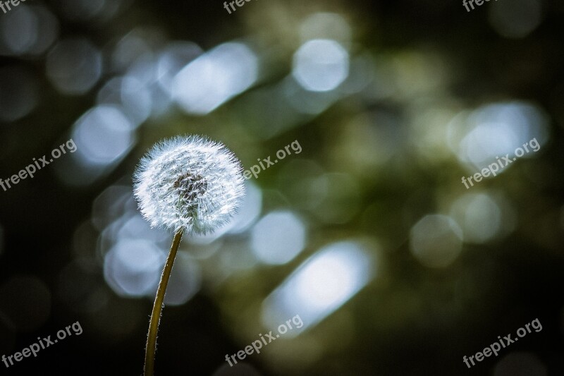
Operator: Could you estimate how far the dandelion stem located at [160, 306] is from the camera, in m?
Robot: roughly 0.311 m
